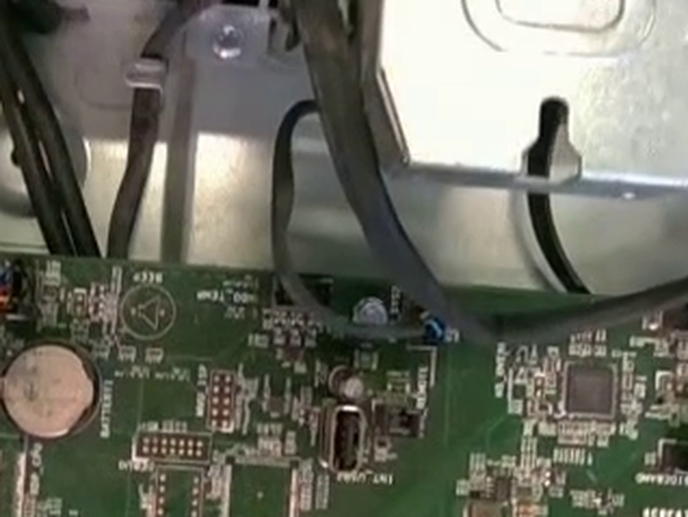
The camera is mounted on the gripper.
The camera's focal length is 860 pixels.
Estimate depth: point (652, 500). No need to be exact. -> Roughly 206 mm.
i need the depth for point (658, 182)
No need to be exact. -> Maybe 124 mm.
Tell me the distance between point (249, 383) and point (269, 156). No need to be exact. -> Somewhere around 57 mm.
